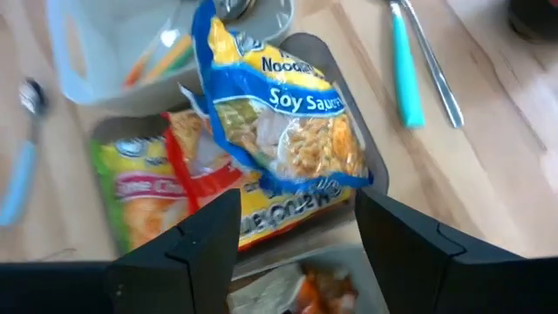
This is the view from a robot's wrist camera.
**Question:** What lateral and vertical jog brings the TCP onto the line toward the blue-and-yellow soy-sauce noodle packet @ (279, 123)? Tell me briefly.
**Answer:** The move is 0.9 centimeters left and 1.8 centimeters up.

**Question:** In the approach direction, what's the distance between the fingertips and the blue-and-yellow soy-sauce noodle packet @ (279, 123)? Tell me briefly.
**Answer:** Something like 5.1 centimeters.

